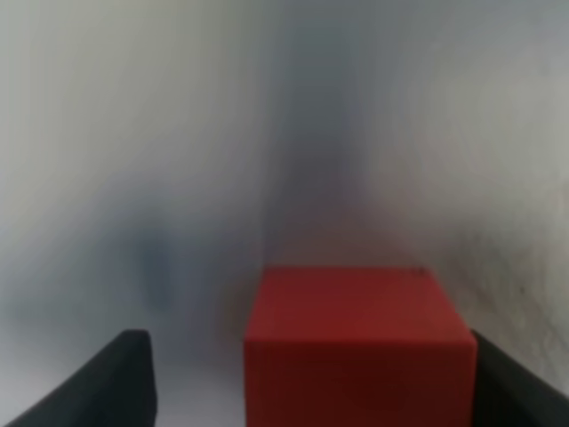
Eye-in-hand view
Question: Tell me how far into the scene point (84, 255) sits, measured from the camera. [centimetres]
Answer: 15.1 cm.

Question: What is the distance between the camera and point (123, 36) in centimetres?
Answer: 13.8 cm.

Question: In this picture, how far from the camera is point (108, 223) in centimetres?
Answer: 14.9 cm.

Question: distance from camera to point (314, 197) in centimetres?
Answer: 14.3 cm.

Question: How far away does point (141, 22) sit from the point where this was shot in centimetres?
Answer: 13.7 cm.

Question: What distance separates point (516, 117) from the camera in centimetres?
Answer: 13.6 cm.

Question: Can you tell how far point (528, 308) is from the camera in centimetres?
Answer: 14.6 cm.

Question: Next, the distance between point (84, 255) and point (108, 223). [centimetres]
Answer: 1.2 cm.

